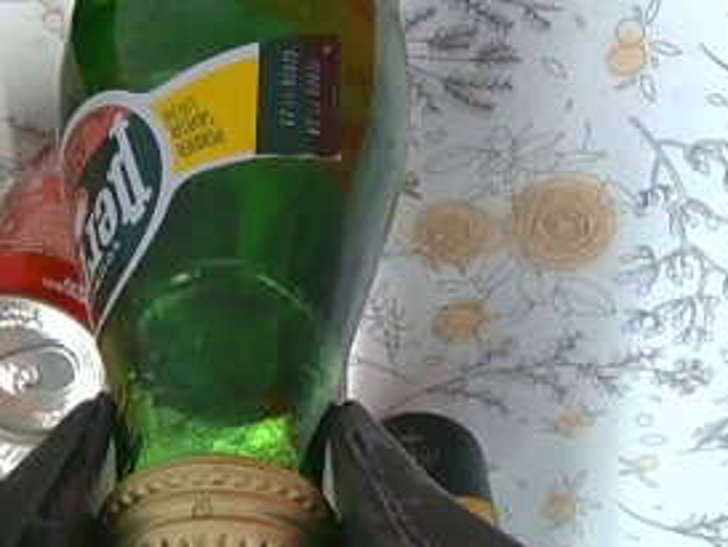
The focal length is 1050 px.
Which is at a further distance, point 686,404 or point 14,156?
point 686,404

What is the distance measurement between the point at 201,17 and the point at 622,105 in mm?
246

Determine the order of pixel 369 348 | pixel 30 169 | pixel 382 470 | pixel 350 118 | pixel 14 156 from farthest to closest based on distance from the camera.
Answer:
pixel 369 348 → pixel 14 156 → pixel 30 169 → pixel 350 118 → pixel 382 470

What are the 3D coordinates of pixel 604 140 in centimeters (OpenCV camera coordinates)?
(8.5, -4.8, 38.9)

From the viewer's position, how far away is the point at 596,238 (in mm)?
410

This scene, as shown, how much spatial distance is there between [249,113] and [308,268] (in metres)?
0.026

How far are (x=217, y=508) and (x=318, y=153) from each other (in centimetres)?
6.3

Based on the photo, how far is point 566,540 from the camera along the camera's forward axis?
1.594ft

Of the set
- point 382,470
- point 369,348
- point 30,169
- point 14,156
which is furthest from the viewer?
point 369,348

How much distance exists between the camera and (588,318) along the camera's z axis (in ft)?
1.403

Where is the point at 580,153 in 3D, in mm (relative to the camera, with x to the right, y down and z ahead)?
(77, -44, 392)

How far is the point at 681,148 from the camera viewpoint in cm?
39.2

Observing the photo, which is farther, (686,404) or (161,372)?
(686,404)

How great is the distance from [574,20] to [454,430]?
6.64 inches

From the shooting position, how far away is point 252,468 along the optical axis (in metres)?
0.118

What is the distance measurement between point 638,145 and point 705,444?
0.142m

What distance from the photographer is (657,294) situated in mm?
422

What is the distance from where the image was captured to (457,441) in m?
0.428

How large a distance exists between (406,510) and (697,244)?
34.0cm

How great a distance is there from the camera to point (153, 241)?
146mm

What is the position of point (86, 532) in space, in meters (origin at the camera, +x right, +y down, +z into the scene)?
(-0.024, 0.022, 0.087)

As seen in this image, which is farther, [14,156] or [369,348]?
[369,348]

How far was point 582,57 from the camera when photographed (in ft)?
1.225
